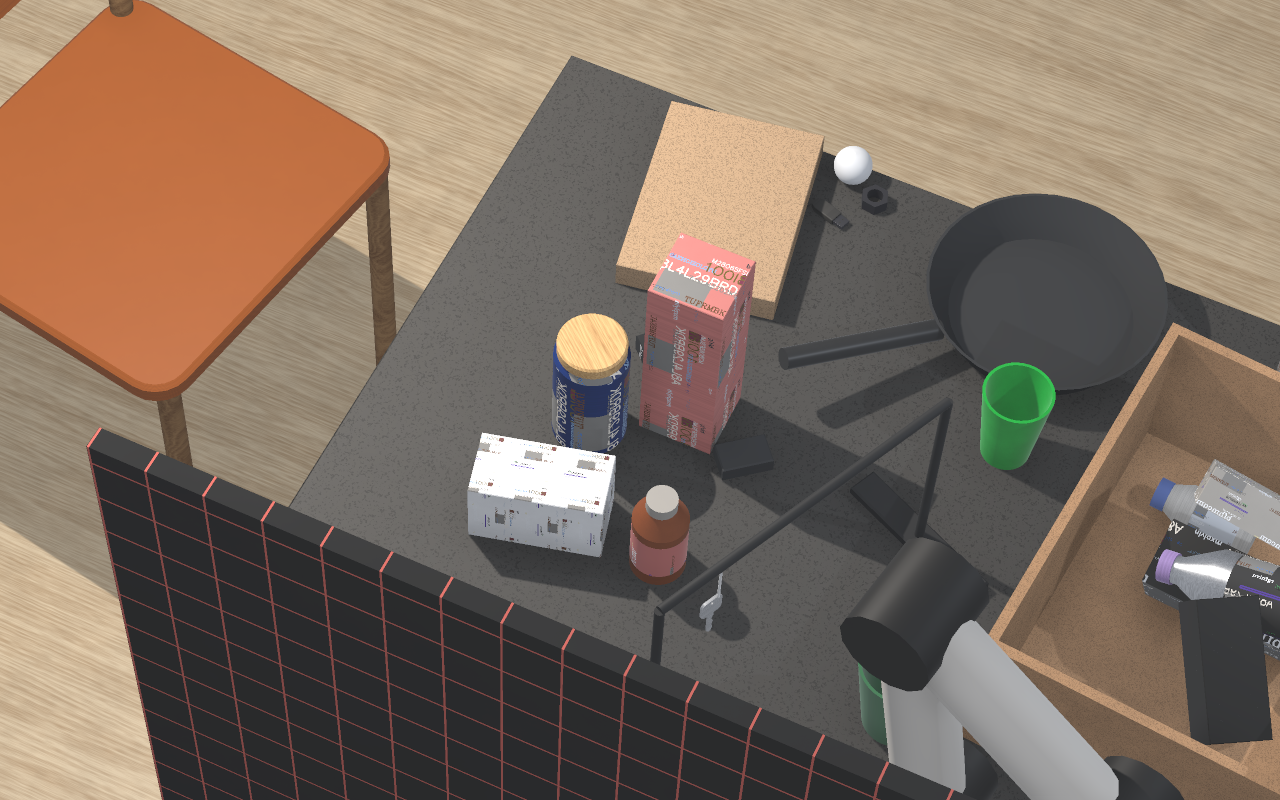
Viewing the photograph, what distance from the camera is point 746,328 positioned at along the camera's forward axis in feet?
9.36

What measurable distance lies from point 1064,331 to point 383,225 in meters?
0.95

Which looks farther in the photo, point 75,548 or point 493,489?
point 75,548

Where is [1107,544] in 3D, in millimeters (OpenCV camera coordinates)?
(445, 138, 2878)

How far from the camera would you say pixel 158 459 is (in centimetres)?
236.3

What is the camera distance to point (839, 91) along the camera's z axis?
13.735 feet

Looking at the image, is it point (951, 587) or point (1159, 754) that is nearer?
point (951, 587)

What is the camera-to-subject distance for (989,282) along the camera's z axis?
3.04m

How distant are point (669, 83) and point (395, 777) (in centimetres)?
177.2

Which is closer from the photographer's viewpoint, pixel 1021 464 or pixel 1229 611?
pixel 1229 611

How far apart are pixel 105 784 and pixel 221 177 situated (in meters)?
0.73

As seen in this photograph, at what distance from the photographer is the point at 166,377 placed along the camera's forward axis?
3.33 m

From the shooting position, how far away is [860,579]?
9.351 ft

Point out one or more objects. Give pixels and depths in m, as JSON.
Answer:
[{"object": "box", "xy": [541, 494], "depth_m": 2.797}]

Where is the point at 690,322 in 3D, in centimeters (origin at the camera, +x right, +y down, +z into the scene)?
(4.6, -7.1, 276.0)

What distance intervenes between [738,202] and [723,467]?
1.017ft

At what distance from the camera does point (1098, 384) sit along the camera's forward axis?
9.611 ft

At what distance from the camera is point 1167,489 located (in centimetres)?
287.1
